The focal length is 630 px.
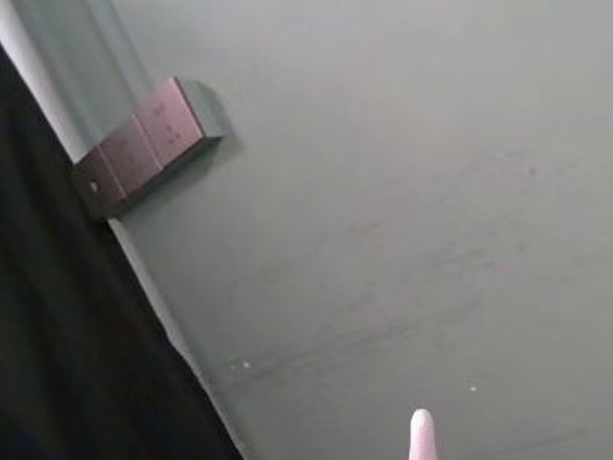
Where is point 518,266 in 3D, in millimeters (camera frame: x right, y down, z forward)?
(243, 42, 699)

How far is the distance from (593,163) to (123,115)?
2.183ft

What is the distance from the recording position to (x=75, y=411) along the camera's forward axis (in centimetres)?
92.7

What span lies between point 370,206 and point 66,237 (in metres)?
0.483

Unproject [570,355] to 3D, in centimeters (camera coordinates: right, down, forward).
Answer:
(30.4, 14.4, 68.3)

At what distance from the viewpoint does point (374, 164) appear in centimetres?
77.5

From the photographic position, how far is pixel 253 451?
3.210 ft

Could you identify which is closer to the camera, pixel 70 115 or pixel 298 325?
pixel 298 325

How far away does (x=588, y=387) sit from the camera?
0.678 meters

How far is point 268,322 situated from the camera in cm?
91.1

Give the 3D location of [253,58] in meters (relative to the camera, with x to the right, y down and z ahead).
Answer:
(-0.064, -0.218, 0.840)

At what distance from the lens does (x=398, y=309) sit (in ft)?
2.600

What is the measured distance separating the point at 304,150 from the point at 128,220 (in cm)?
34.9

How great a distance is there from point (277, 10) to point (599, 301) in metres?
0.519

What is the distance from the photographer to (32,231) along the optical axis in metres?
0.975

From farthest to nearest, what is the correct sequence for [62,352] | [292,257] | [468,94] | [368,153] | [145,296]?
[145,296], [62,352], [292,257], [368,153], [468,94]

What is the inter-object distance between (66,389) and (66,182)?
12.28 inches

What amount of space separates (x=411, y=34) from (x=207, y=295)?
1.582 feet

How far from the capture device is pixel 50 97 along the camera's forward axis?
103.0cm

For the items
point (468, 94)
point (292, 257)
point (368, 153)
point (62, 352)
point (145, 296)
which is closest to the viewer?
point (468, 94)

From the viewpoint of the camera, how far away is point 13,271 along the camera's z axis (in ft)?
3.122

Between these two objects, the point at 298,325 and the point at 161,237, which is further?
the point at 161,237

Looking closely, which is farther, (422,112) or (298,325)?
(298,325)
